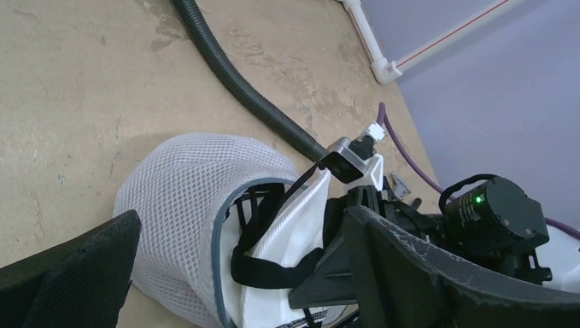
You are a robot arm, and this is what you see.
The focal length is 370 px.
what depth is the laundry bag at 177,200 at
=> roughly 26.5 centimeters
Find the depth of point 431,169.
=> roughly 79.8 centimeters
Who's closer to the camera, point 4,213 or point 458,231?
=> point 4,213
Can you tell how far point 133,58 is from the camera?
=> roughly 38.1 centimeters
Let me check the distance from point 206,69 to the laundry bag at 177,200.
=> roughly 23.3 centimeters
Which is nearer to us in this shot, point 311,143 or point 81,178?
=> point 81,178
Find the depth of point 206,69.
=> roughly 44.7 centimeters
